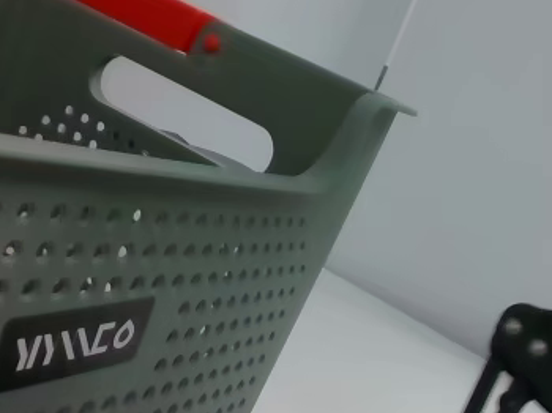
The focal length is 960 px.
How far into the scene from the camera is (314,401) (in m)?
0.582

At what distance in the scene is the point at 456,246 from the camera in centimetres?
89.0

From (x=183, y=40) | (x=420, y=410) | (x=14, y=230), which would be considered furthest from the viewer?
(x=420, y=410)

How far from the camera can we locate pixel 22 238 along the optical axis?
0.231 meters

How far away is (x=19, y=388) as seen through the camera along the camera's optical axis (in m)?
0.255

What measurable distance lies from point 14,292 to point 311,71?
0.753 ft

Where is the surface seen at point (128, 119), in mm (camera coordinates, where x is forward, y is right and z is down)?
(483, -73, -44)

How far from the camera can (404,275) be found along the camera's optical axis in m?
0.912

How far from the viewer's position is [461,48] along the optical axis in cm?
88.7

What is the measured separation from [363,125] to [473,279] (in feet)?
1.873

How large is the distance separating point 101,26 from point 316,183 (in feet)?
0.666

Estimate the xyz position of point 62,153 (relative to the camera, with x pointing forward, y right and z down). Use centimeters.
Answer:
(22.1, -4.8, -1.2)

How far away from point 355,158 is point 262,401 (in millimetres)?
235

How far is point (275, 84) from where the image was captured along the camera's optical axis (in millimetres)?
446

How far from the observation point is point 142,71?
670 mm

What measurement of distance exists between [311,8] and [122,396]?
1.748 feet

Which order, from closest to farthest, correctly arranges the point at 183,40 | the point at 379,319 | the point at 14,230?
the point at 14,230 < the point at 183,40 < the point at 379,319

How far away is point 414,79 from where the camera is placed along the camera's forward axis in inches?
35.70

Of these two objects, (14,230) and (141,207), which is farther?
(141,207)

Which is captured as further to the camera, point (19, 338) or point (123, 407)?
point (123, 407)

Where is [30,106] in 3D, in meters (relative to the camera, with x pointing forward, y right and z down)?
(0.503, -0.125, -0.051)

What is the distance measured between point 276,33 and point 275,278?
1.413ft

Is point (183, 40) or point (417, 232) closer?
point (183, 40)
